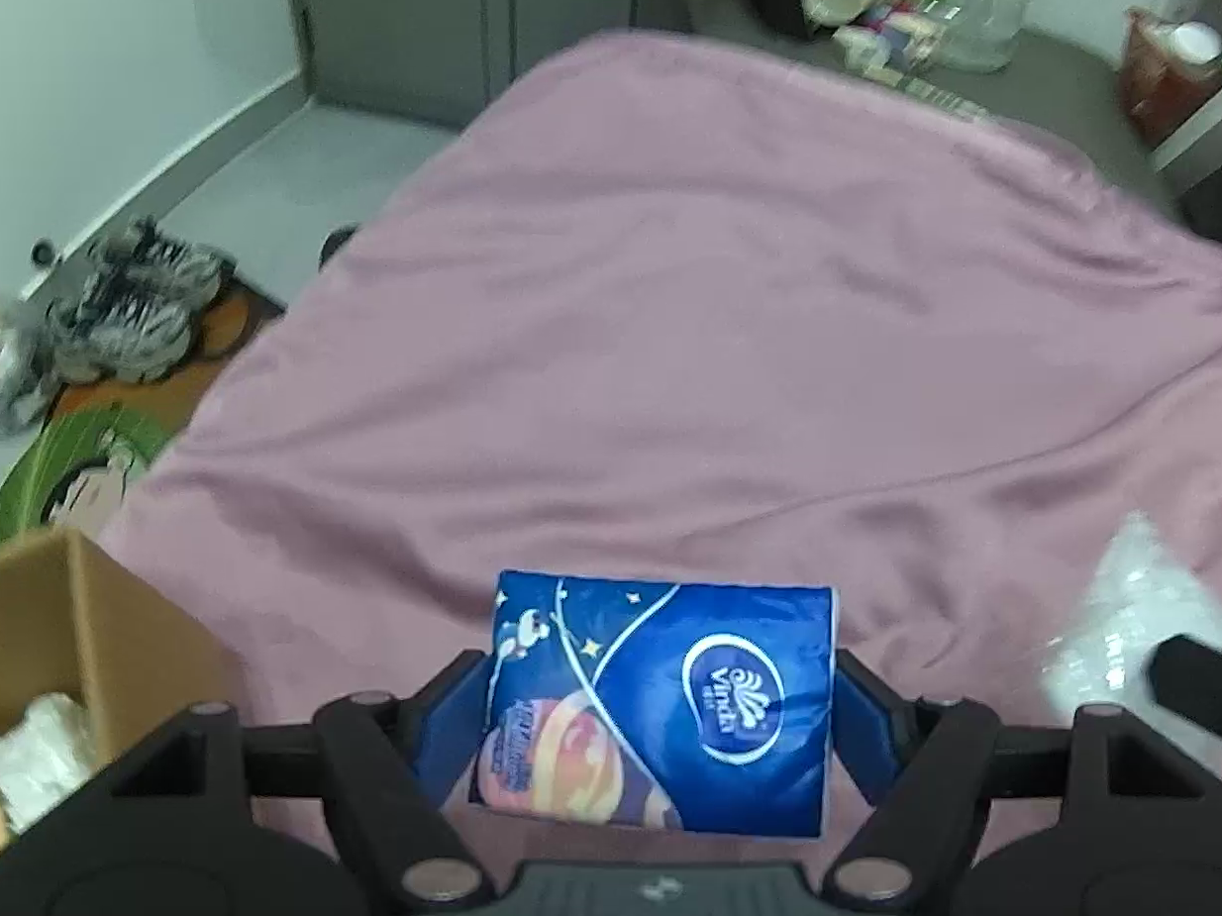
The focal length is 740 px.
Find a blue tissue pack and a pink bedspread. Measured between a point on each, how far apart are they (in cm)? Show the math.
Blue tissue pack: at (667, 711), depth ≈ 12.4 cm
Pink bedspread: at (766, 345), depth ≈ 30.3 cm
Difference across the image ≈ 10.8 cm
Depth difference = 30.3 - 12.4 = 17.9 cm
Total distance = √(difference across the image² + depth difference²) = √(10.8² + 17.9²) = 20.9 cm
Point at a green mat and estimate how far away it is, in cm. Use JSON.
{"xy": [73, 473], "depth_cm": 74.5}
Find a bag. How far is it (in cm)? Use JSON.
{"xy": [1133, 612], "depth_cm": 15.4}
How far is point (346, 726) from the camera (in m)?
0.088
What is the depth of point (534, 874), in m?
0.061
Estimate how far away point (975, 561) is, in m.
0.255
